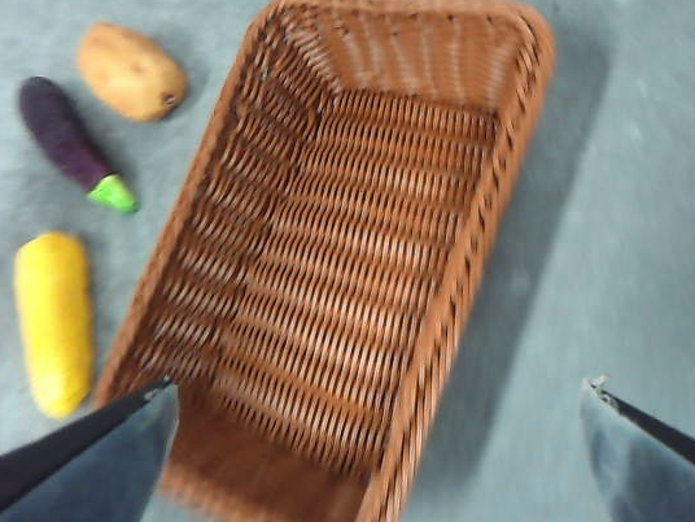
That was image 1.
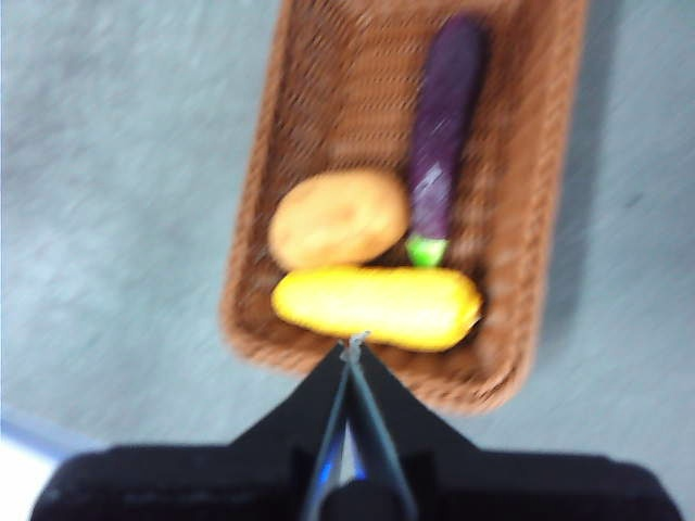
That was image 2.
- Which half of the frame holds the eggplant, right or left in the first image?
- left
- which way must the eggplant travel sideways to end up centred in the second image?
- left
